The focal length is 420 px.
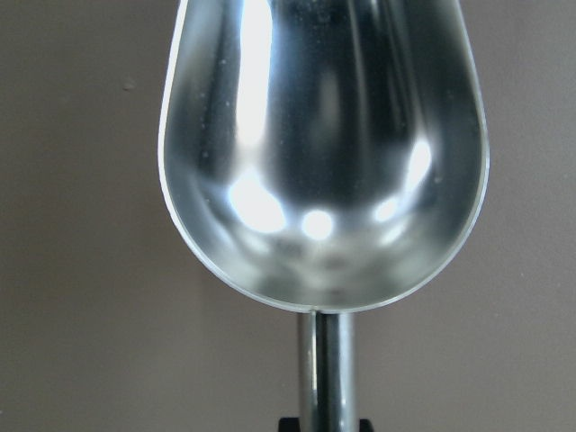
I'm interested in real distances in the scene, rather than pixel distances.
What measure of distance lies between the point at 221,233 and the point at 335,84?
0.06 metres

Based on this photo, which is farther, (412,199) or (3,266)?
(3,266)

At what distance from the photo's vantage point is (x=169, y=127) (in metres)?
0.12

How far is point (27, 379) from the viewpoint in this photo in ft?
0.70

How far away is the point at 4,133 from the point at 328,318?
18.8 cm

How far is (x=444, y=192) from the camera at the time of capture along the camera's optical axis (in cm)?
13.5

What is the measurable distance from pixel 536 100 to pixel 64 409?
10.99 inches

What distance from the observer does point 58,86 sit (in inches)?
7.81

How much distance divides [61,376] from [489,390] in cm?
21.7

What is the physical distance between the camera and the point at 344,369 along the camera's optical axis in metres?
0.10

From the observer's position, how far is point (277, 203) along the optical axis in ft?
0.43

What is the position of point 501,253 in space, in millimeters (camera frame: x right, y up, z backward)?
(102, -19, -200)

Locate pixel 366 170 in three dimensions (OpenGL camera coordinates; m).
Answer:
(0.025, 0.014, -0.135)

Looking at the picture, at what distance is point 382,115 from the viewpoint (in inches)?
5.32

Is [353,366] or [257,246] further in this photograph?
[353,366]

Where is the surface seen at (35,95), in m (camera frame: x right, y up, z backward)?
(-0.122, 0.057, -0.199)

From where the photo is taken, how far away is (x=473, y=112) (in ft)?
0.46

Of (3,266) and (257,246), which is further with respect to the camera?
(3,266)

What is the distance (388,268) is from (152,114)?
0.14 metres

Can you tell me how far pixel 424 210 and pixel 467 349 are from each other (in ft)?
0.36

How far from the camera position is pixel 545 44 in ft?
0.62
